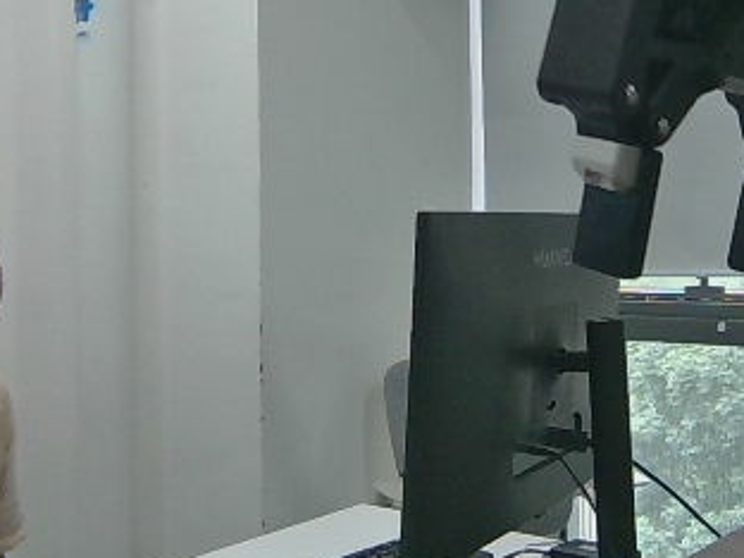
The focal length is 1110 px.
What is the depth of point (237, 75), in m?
2.343
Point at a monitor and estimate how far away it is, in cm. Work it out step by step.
Position in the image: (501, 439)
Edge pixels: (516, 213), (516, 528)
Apparent size = 528 - 213 = 315 px
Real size: about 31.5 cm
Distance = focal length * real size / apparent size = 1110 * 31.5 / 315 = 111.0 cm
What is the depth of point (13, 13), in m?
2.581
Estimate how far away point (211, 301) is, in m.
2.360
